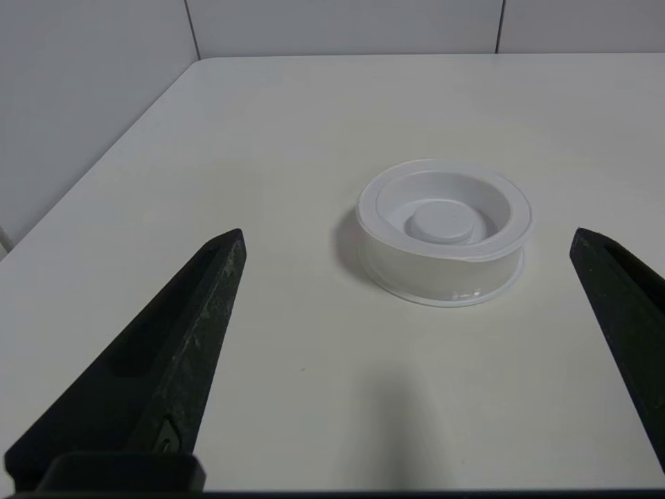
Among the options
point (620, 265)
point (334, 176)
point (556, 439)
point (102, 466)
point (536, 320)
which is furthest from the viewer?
point (334, 176)

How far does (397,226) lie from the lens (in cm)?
30.7

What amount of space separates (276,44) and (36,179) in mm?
373

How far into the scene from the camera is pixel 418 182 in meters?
0.325

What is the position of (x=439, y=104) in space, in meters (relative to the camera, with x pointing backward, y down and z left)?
(-0.485, -0.160, -0.119)

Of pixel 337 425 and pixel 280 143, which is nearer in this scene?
pixel 337 425

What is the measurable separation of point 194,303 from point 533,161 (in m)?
0.374

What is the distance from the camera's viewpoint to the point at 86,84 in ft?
1.421

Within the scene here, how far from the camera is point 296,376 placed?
9.89 inches

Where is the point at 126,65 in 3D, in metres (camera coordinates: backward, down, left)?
(-0.491, -0.197, 0.219)

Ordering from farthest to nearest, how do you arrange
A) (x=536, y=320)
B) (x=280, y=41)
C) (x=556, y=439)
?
(x=280, y=41) > (x=536, y=320) > (x=556, y=439)

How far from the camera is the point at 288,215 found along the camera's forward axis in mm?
361

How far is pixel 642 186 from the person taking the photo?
0.355 m

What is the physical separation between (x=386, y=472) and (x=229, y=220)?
0.737 ft

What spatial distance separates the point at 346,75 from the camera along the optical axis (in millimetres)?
562

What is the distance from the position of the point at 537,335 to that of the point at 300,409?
14.4 centimetres

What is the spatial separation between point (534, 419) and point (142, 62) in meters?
0.529

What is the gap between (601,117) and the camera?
44.5 cm

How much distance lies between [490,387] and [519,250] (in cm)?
8.9

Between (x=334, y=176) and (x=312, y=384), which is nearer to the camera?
(x=312, y=384)

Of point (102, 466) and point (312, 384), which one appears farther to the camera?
point (312, 384)

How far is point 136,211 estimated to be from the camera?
1.239 ft

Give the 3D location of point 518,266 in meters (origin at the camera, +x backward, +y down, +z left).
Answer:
(-0.296, 0.012, -0.127)
